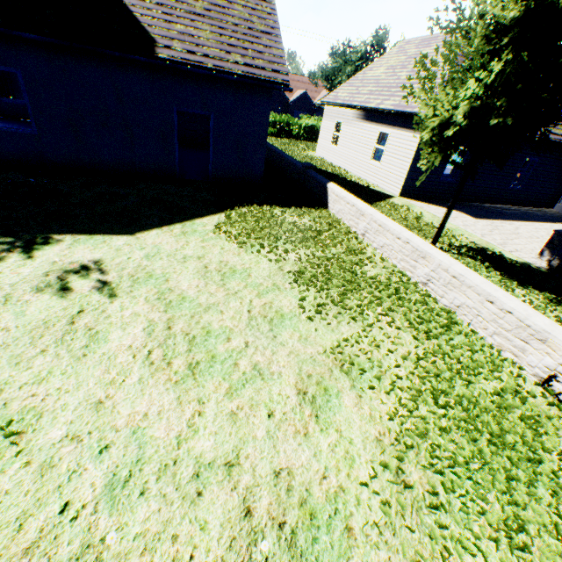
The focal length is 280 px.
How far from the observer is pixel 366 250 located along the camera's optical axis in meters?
7.38

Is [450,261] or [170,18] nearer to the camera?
[450,261]

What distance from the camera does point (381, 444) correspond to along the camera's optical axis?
119 inches

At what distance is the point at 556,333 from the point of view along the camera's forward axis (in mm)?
3957

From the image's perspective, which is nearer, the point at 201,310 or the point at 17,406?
the point at 17,406

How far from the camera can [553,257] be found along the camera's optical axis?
27.2ft

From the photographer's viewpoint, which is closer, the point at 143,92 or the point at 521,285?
the point at 521,285

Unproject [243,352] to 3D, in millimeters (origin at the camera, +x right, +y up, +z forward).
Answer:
(-506, -970, 3807)

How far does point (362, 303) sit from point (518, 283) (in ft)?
16.5

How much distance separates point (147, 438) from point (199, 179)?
9.73 m

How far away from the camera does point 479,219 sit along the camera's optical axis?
40.6ft

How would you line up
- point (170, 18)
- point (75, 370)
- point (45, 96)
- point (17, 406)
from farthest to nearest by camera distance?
point (170, 18) → point (45, 96) → point (75, 370) → point (17, 406)

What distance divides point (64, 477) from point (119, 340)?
159cm

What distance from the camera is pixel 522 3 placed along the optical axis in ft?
16.5

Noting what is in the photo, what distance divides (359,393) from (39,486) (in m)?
3.22

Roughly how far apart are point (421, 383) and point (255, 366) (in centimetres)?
227

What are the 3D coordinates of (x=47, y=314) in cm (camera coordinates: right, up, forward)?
(-317, -46, 383)

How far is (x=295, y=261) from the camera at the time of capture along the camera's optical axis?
20.4 feet

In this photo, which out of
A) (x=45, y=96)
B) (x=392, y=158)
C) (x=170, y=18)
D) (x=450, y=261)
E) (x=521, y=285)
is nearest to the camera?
(x=450, y=261)

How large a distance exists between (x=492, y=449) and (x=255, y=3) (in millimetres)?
14210

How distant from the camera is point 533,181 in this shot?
1573 cm

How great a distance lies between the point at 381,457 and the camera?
9.53 ft

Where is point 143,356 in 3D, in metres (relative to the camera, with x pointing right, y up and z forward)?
(-1.71, -0.94, 3.50)
